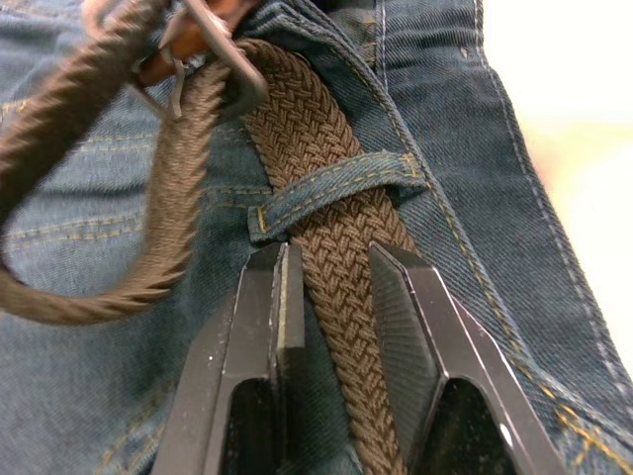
Input: Estimate the distance from the camera to the braided belt at [336, 248]. (Unit: m) Roughly is fine. Just the number.
Output: 0.10
Input: Who is nearer to the camera, point [174, 310] or point [271, 152]?
Output: point [174, 310]
Input: the depth at point [366, 238]? (Unit: m) Roughly is fine. Just the number.
Output: 0.10
Input: distance camera point [460, 19]
(Unit: m) Roughly is fine. Just the number.
Output: 0.14
